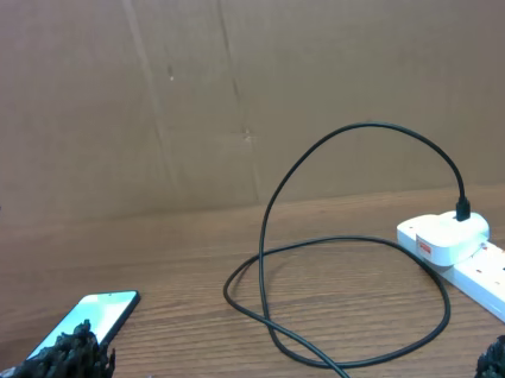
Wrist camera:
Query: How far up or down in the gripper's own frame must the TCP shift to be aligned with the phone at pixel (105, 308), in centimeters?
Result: The gripper should go 20.8 cm down.
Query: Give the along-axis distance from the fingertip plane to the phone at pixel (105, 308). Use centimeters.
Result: 27.6 cm ahead.
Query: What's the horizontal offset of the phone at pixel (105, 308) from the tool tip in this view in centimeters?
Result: My estimate is 22.6 cm left.
